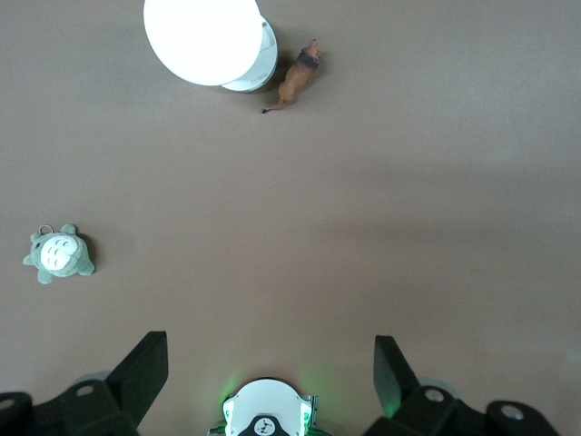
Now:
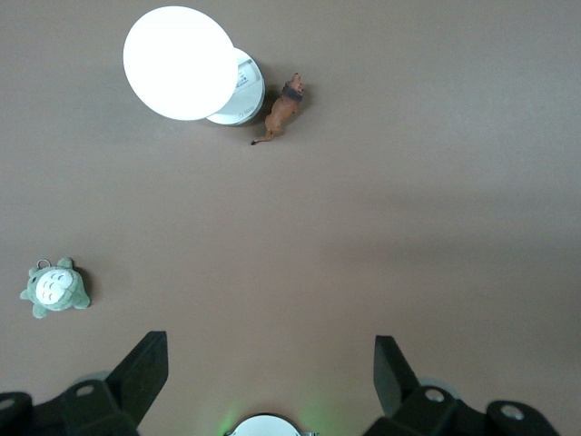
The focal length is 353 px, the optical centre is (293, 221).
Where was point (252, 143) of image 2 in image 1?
[263, 111]
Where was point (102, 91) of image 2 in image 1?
[106, 50]
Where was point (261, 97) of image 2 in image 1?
[275, 63]
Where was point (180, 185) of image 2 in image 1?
[187, 153]
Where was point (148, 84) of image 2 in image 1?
[170, 45]
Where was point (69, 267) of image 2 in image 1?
[73, 233]
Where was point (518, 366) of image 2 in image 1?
[509, 336]
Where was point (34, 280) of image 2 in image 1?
[37, 246]
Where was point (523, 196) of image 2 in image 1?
[528, 174]
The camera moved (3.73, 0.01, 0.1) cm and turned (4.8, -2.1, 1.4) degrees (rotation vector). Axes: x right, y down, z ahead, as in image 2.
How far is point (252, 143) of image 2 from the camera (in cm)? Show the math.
In image 1: (263, 111)
Lens distortion: small
With the camera's turn undone = (263, 111) rotated by (-4.8, 2.1, -1.4) degrees = (274, 144)
Disparity in x = 274 - 252 = 22 px
Pixels from centre = 274 - 293 = -19 px
Depth = (focal length * move right - pixels from centre * move ahead) / disparity = (353 * 3.73 - (-19) * 0.1) / 22 = (1316.69 - (-1.9)) / 22 = 1318.59 / 22 = 59.9 cm
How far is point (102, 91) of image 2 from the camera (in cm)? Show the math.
In image 1: (106, 50)
Lens distortion: small
With the camera's turn undone = (106, 50) rotated by (-4.8, 2.1, -1.4) degrees = (125, 92)
Disparity in x = 125 - 102 = 23 px
Pixels from centre = 125 - 293 = -168 px
Depth = (focal length * move right - pixels from centre * move ahead) / disparity = (353 * 3.73 - (-168) * 0.1) / 23 = (1316.69 - (-16.8)) / 23 = 1333.49 / 23 = 58.0 cm
